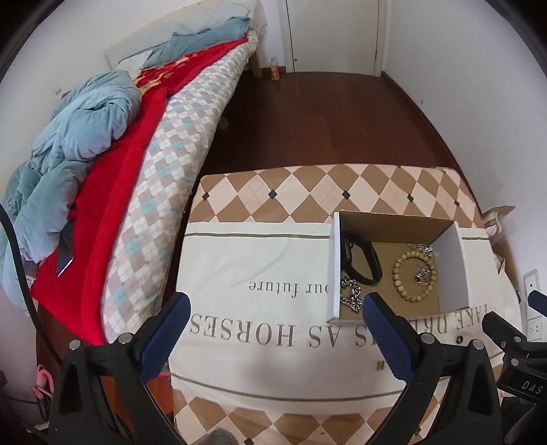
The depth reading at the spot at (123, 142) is 424 mm.
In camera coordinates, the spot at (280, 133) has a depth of 1102 mm.
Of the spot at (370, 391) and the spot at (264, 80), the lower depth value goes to the spot at (370, 391).
